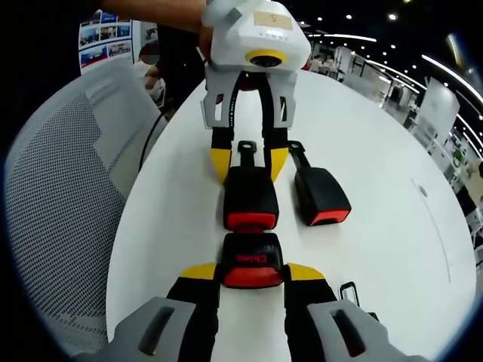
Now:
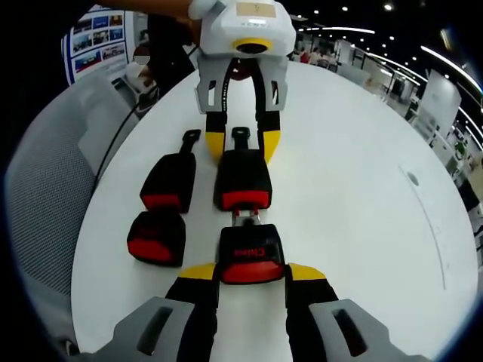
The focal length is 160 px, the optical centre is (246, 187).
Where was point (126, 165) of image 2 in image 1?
[169, 172]
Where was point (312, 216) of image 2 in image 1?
[365, 225]
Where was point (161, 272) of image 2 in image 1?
[255, 293]
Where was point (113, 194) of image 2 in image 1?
[160, 207]
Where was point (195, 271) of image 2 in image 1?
on the gripper
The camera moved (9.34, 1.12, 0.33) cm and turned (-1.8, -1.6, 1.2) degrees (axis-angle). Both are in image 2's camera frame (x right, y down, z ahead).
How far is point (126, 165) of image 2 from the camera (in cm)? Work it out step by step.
Same point in image 1: (169, 172)
Lens distortion: too large to triangulate
Depth by eye ~ 20.7 cm
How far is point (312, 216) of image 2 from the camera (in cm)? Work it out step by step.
Same point in image 1: (365, 225)
Lens distortion: too large to triangulate
Depth by eye ~ 16.2 cm
